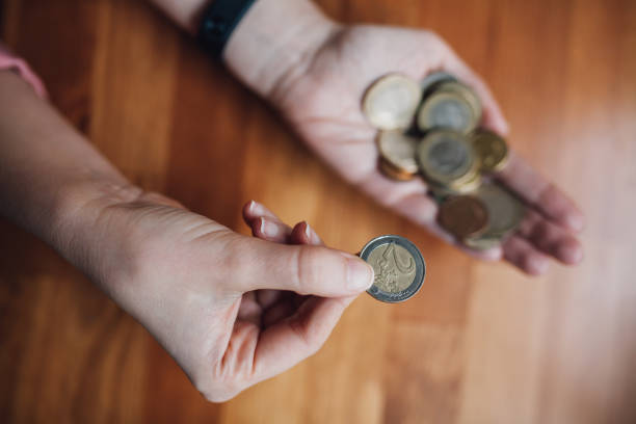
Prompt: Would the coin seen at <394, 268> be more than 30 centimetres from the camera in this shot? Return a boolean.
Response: false

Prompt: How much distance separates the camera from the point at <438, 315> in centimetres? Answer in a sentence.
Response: I'd estimate 29.2 centimetres.

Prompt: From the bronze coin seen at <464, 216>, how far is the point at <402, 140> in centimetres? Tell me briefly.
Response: Looks like 4.6 centimetres.

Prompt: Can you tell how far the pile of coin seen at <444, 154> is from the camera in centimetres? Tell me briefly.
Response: Looks like 27.1 centimetres.

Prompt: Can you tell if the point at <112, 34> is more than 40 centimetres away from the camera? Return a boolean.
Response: false

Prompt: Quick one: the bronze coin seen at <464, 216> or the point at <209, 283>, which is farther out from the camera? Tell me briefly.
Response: The bronze coin seen at <464, 216>, I'd say.

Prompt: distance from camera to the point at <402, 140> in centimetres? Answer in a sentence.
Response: I'd say 27.9 centimetres.

